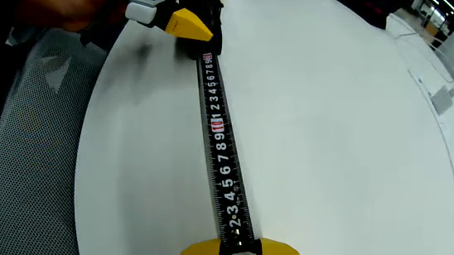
<question>How wide is the black tape measure at column 228, row 193, so I know how far to open the claw? Round it.</question>
<answer>2 centimeters</answer>
